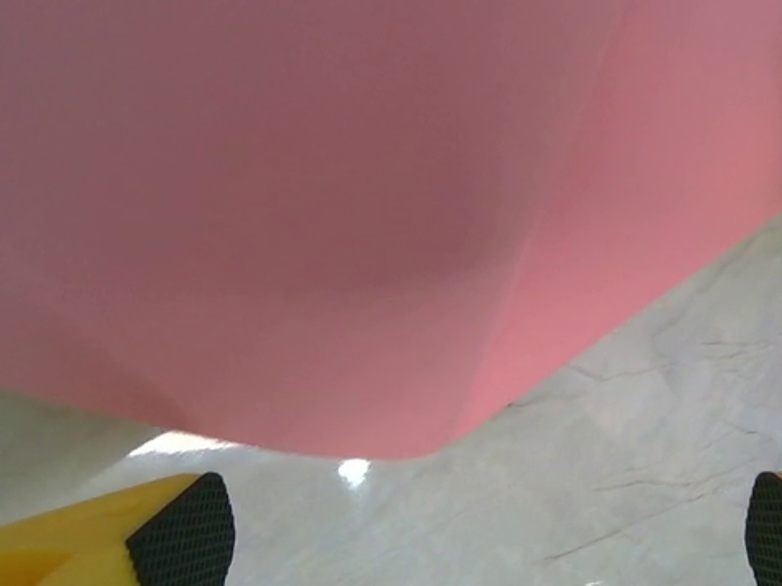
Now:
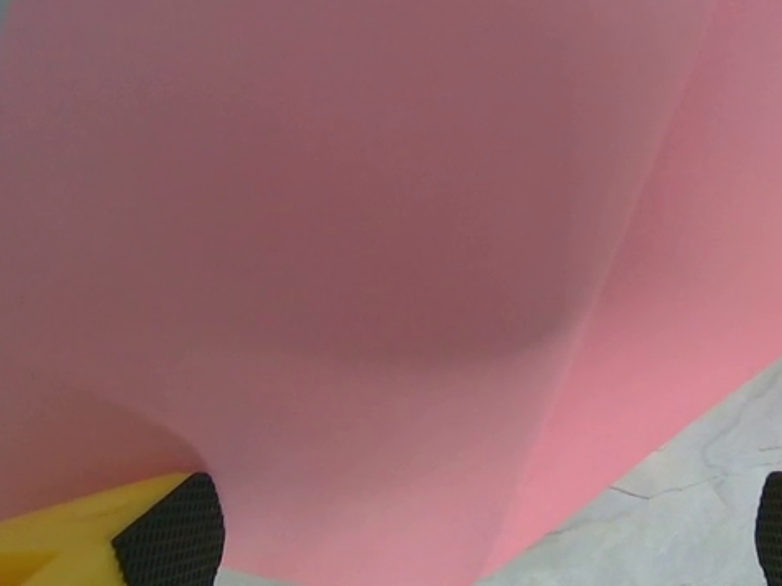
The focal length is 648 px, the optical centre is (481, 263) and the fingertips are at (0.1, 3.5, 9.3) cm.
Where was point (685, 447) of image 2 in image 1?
[636, 333]
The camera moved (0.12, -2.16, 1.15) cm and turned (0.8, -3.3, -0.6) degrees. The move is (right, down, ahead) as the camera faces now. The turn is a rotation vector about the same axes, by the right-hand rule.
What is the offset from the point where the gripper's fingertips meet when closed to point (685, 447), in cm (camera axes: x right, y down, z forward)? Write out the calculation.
In image 1: (636, 333)
Lens distortion: small
Without the rotation = (636, 333) rotated by (-0.8, 3.3, 0.6) degrees = (676, 345)
Disparity in y = 345 − 447 = -102 px
Pixels from centre = 345 − 263 = 82 px
Depth = (focal length × move down − pixels from centre × move ahead) / disparity = (648 × (-2.16) − 82 × 1.15) / (-102) = (-1399.68 − 94.3) / (-102) = -1493.98 / (-102) = 14.6 cm
Right of the camera = (x − centre x) × depth / focal length = (685 − 481) × 14.6 / 648 = 4.6 cm
Down from the camera = (y − centre y) × depth / focal length = (447 − 263) × 14.6 / 648 = 4.1 cm
From the fingertips = (right, down, depth) − fingertips = (4.6, 4.1, 14.6) − (0.1, 3.5, 9.3) = (4.5, 0.6, 5.3) cm
Is that point where the fingertips would close? no
